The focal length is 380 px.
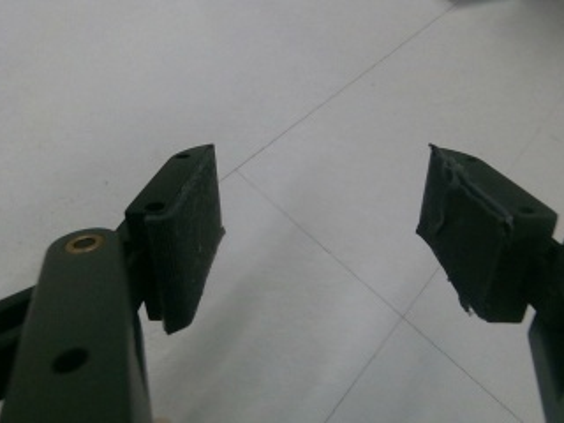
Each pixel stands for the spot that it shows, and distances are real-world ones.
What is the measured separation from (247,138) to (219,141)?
0.043 feet

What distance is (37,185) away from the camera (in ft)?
0.509

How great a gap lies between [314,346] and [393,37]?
0.189 meters

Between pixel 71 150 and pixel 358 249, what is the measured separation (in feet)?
0.420

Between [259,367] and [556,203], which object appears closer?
[259,367]

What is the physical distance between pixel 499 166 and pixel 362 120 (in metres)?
0.073

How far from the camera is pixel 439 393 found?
0.438ft

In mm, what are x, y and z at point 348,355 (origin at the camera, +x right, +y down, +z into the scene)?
(24, 52, 136)

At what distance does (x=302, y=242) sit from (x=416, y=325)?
55 millimetres

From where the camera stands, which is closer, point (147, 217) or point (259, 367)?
point (147, 217)

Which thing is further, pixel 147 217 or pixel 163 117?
pixel 163 117

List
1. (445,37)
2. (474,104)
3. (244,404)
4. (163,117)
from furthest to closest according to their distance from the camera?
(445,37)
(474,104)
(163,117)
(244,404)

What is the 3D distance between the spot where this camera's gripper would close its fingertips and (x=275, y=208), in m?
0.056

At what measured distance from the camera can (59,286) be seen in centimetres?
6.6

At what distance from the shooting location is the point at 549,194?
18.4cm

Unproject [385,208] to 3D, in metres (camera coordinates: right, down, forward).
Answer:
(0.046, -0.001, 0.169)

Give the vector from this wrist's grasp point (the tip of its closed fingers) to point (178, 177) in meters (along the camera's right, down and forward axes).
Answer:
(-0.033, -0.003, -0.017)

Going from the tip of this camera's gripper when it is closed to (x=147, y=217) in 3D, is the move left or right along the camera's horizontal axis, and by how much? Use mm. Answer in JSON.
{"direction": "left", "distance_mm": 35}

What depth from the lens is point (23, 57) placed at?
0.614ft

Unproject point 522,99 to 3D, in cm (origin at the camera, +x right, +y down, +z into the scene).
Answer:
(14.1, -6.5, 21.7)

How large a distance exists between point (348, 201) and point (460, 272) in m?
0.081

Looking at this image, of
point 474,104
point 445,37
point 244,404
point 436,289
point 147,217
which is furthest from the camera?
point 445,37

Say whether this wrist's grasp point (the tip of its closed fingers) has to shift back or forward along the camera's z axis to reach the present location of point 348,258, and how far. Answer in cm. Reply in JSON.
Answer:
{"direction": "forward", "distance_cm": 4.8}

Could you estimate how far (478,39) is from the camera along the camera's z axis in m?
0.240

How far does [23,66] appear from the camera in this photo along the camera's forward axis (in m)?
0.185

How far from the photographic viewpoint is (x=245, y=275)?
14.7 centimetres

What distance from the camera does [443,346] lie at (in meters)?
0.142
